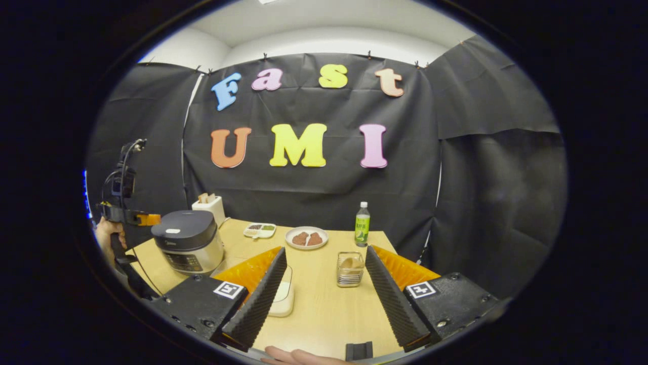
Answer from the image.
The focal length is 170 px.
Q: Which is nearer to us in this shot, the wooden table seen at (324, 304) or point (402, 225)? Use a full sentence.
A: Between the wooden table seen at (324, 304) and point (402, 225), the one that comes first in depth is the wooden table seen at (324, 304).
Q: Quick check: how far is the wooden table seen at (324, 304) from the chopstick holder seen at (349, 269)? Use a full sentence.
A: The wooden table seen at (324, 304) and the chopstick holder seen at (349, 269) are 0.136m apart.
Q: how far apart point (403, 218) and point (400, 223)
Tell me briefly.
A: The real-world distance between point (403, 218) and point (400, 223) is approximately 0.044m.
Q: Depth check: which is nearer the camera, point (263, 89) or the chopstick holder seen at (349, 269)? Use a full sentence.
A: Of point (263, 89) and the chopstick holder seen at (349, 269), the shallower in depth is the chopstick holder seen at (349, 269).
